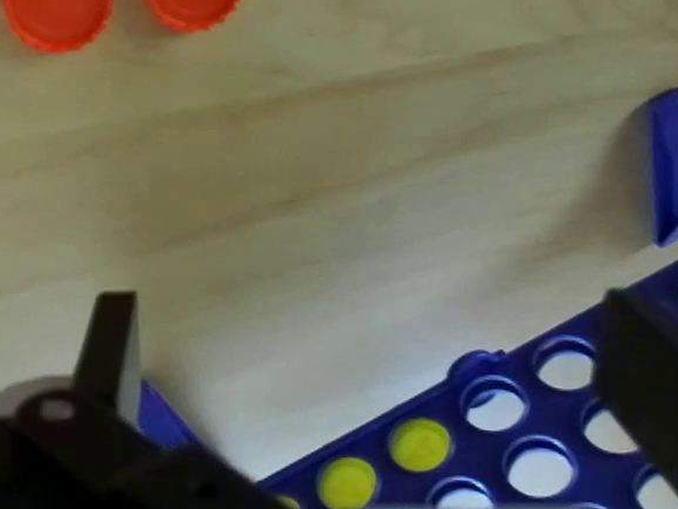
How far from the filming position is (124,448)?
0.102m

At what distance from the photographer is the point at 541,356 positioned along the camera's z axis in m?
0.389

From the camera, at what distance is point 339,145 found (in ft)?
1.082

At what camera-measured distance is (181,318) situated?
0.354m

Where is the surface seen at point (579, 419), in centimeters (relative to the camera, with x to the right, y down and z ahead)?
(9.4, 6.5, 36.3)

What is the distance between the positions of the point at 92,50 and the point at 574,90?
202 millimetres

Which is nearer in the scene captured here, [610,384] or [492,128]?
[610,384]

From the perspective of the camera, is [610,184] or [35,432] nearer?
[35,432]

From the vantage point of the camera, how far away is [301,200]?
1.114 feet

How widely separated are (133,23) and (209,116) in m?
0.046

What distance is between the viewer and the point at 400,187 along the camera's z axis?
0.359m

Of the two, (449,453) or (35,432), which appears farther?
(449,453)

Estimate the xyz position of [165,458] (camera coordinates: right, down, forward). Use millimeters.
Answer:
(-20, 23, 96)

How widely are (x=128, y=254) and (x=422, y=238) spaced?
135mm

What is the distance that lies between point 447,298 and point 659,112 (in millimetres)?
124

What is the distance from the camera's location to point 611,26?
34.9cm

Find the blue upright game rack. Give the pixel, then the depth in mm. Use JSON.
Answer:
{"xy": [558, 410], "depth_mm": 366}

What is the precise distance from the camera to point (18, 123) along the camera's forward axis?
26.4 cm
